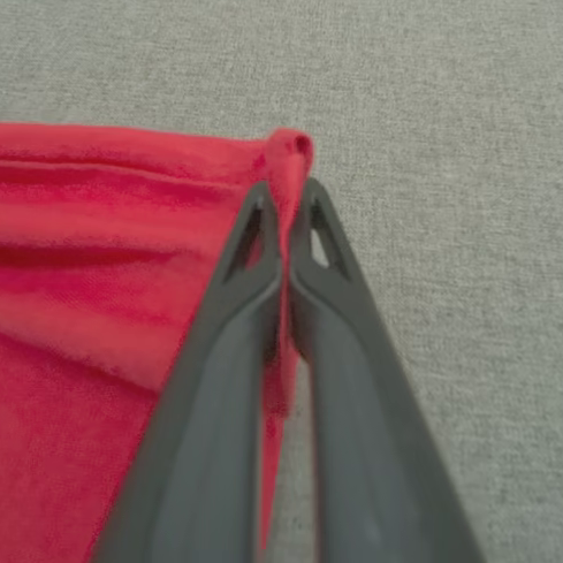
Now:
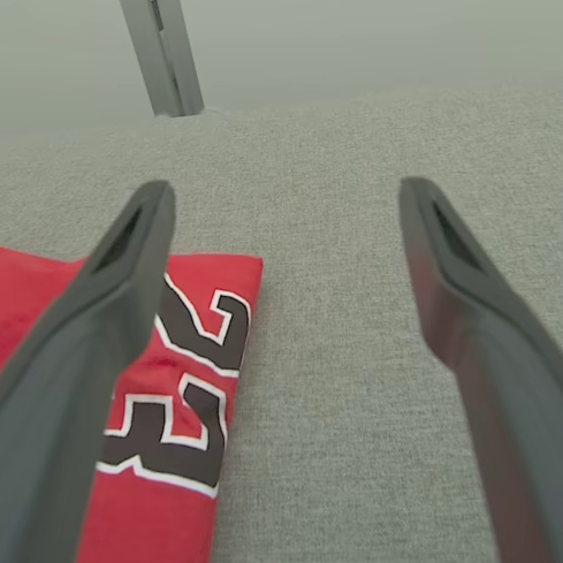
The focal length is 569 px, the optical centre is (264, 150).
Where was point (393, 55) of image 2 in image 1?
out of view
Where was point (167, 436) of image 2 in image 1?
out of view
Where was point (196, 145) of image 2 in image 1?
out of view
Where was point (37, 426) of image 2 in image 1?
on the gripper
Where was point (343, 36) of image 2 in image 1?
out of view
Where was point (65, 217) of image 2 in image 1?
out of view
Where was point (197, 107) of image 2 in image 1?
out of view
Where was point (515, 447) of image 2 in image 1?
on the gripper
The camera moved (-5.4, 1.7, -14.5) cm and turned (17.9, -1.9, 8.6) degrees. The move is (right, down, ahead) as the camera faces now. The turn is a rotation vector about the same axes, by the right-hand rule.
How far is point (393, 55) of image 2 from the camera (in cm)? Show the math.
In image 1: out of view, so can't triangulate
Estimated depth: about 76.0 cm
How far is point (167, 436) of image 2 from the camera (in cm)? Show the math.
In image 1: out of view, so can't triangulate
Estimated depth: about 19.4 cm
